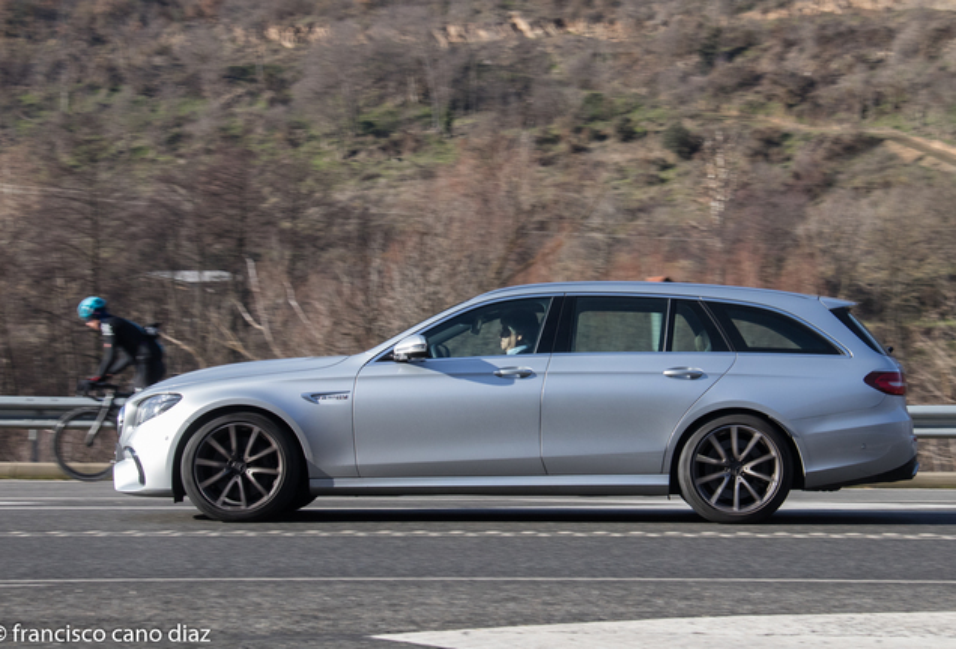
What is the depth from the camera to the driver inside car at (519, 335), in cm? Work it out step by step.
Edges: (519, 309), (519, 354)
Actual size across the line of sight ≈ 28.8 cm
Size in pixels = 354 - 309 = 45 px
Focal length ≈ 2350 px
Distance from the camera = focal length × actual size / size in pixels = 2350 × 28.8 / 45 = 1504.0 cm
